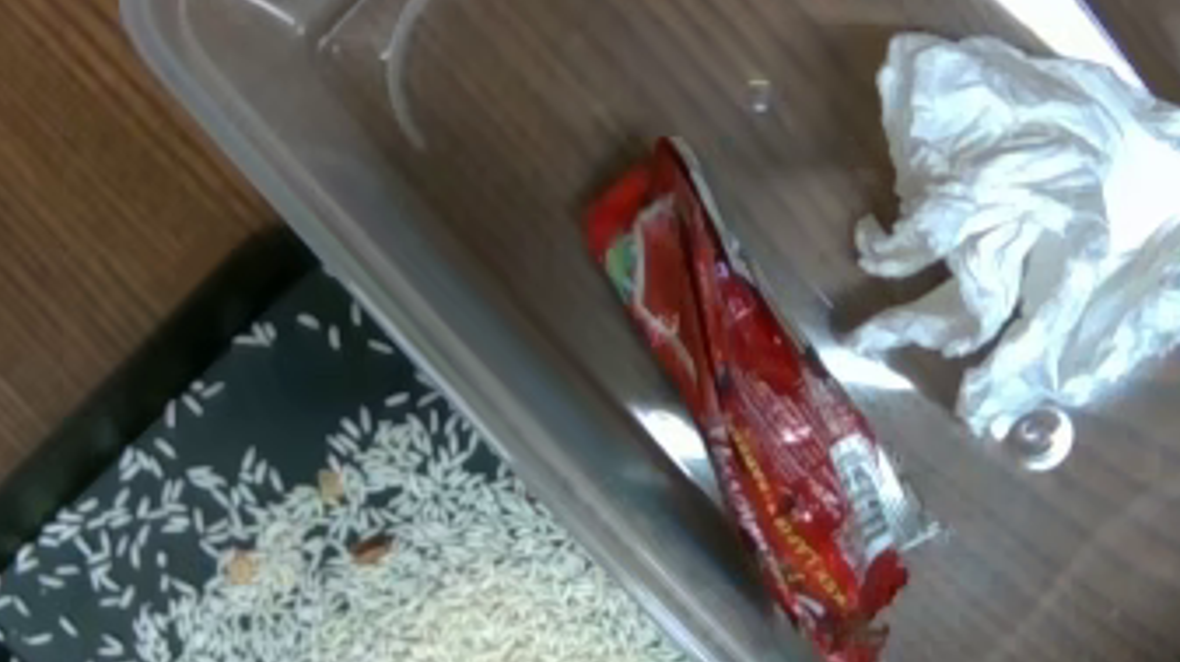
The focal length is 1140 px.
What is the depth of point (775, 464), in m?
0.28
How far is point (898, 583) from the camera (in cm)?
31.2
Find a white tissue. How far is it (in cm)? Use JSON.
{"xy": [1101, 232], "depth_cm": 24.6}
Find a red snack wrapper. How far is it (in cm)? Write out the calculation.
Position in the image: (821, 506)
Endpoints: (625, 174), (877, 607)
Apparent size = sqrt((877 - 625)**2 + (607 - 174)**2) = 501 px
True size ~ 12.7 cm
Distance = focal length * true size / apparent size = 1140 * 12.7 / 501 = 28.9 cm
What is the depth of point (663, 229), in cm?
27.2
